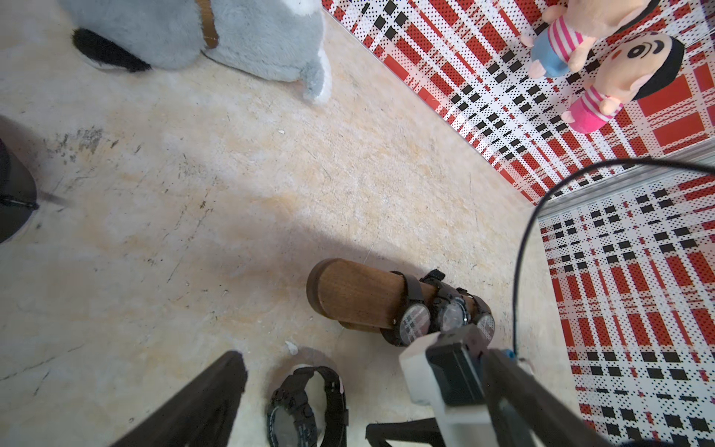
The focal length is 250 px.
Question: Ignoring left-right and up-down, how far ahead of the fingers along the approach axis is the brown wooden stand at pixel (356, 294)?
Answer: ~105 millimeters

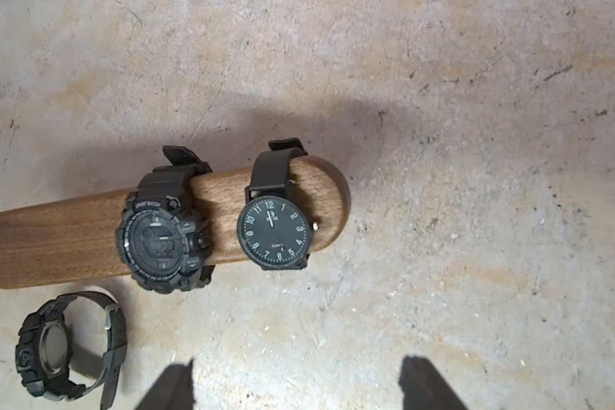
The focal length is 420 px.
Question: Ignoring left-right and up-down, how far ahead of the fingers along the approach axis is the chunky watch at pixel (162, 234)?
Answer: ~123 millimeters

